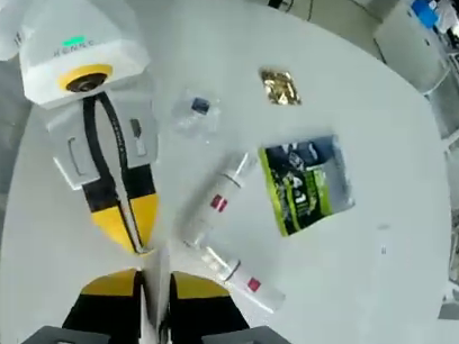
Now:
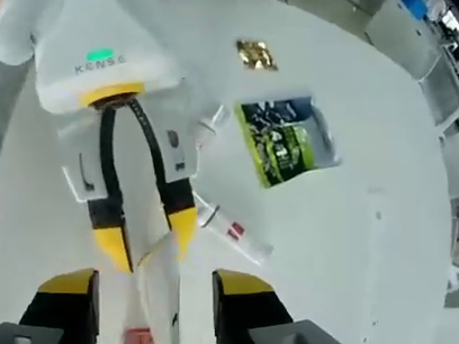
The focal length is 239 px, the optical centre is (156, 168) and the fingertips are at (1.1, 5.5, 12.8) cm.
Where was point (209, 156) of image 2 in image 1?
[233, 212]
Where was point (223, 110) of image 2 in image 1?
[248, 158]
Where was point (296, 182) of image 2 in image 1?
[312, 229]
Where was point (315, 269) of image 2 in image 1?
[321, 309]
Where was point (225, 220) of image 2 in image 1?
[245, 275]
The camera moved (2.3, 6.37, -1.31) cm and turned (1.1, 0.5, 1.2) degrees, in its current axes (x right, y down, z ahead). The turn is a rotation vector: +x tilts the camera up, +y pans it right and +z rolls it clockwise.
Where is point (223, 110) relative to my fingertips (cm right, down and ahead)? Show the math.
In image 1: (248, 158)
Lens distortion: small
Without the rotation = (248, 158) rotated by (-1.1, -0.5, -1.2) degrees = (245, 161)
Parallax in y = 161 - 110 = 51 px
Pixels from centre = 161 - 168 = -7 px
Depth = (focal length × move down - pixels from centre × move ahead) / parallax = (239 × 6.37 - (-7) × (-1.31)) / 51 = (1522.43 - 9.17) / 51 = 1513.26 / 51 = 29.7 cm
Right of the camera ≈ 8.7 cm
Down from the camera ≈ -7.6 cm
From the fingertips = (right, down, depth) - fingertips = (8.7, -7.6, 29.7) - (1.1, 5.5, 12.8) = (7.6, -13.1, 16.9) cm
Between the fingers? no
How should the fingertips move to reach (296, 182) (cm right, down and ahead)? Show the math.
In image 1: (312, 229)
Lens distortion: too large to triangulate
Depth by eye ≈ 27.7 cm
Right of the camera ≈ 18.5 cm
Down from the camera ≈ 1.9 cm
From the fingertips = (right, down, depth) - fingertips = (18.5, 1.9, 27.7) - (1.1, 5.5, 12.8) = (17.4, -3.6, 14.9) cm
Between the fingers? no
